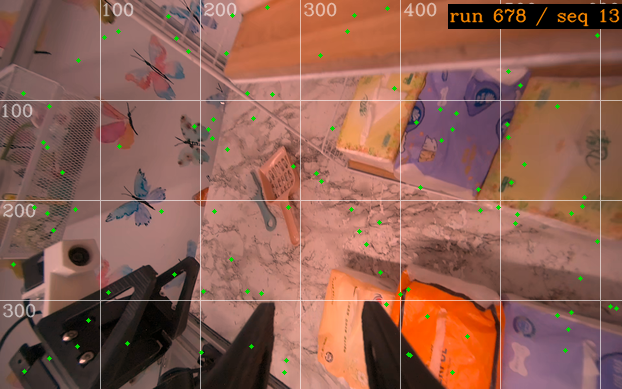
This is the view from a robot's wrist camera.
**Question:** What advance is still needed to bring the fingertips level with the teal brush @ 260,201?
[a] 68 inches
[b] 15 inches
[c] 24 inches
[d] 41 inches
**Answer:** b

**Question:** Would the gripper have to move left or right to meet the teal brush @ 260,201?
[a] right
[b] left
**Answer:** b

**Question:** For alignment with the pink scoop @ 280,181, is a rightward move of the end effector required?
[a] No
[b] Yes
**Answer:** a

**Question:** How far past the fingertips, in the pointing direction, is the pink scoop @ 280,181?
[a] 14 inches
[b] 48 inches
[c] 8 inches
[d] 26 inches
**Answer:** a

